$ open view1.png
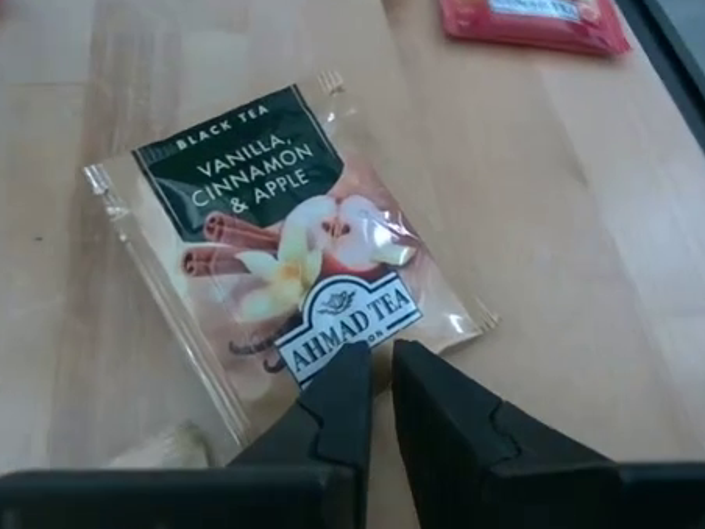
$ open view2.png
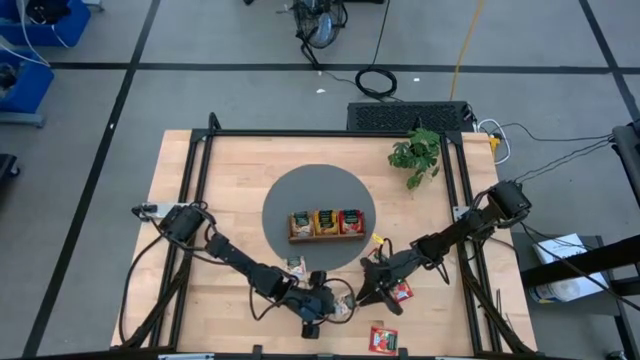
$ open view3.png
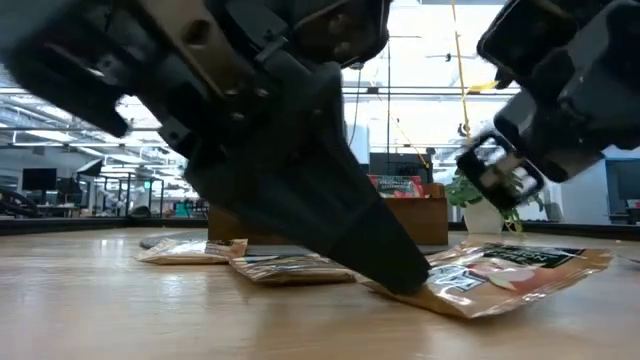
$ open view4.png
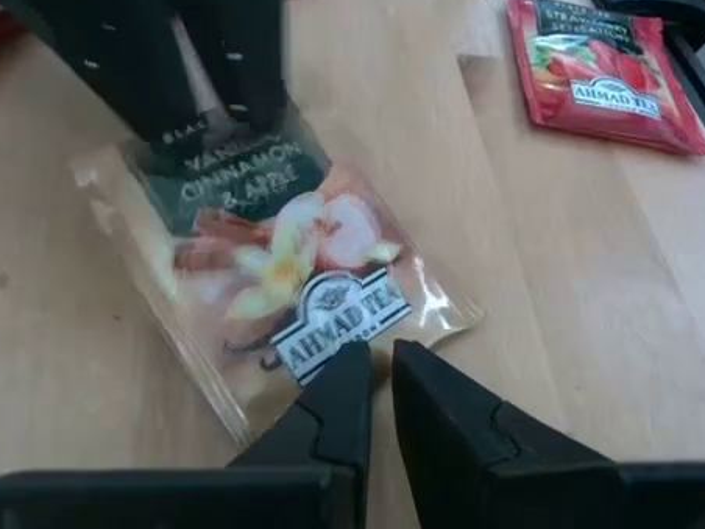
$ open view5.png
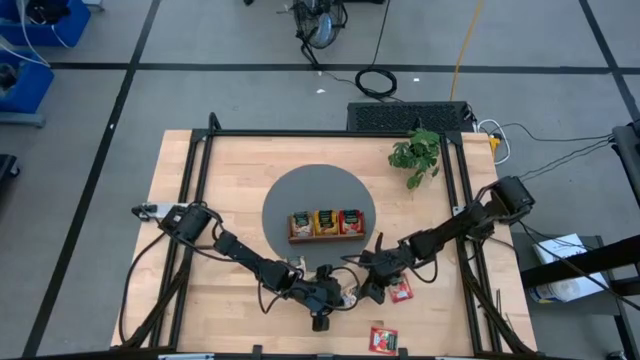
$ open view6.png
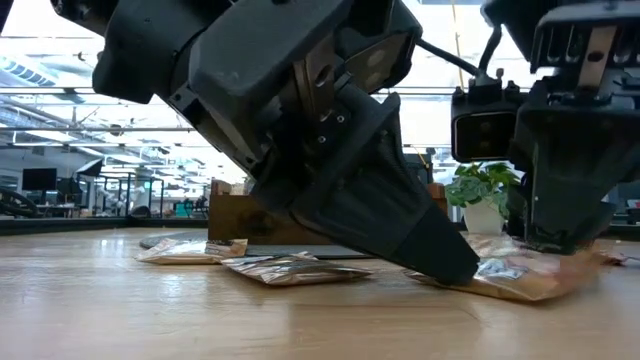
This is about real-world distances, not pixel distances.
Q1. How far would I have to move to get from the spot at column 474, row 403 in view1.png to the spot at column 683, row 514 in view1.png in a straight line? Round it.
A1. Somewhere around 4cm.

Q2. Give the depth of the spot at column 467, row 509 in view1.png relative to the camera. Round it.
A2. Roughly 7cm.

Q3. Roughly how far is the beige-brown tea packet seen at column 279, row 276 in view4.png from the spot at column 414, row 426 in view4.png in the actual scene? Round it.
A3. Straight line: 5cm.

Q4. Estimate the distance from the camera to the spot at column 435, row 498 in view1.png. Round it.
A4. I'd say 8cm.

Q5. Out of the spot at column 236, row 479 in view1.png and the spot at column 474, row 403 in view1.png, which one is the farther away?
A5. I think the spot at column 474, row 403 in view1.png.

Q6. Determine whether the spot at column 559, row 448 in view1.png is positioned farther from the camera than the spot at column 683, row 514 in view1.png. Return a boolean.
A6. True

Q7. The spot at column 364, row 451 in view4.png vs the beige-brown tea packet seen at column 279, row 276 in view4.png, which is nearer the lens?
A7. That's the spot at column 364, row 451 in view4.png.

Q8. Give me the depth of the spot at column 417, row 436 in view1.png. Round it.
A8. It's roughly 8cm from the lens.

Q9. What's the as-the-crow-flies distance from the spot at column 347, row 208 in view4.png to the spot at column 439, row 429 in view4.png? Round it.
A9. Around 7cm.

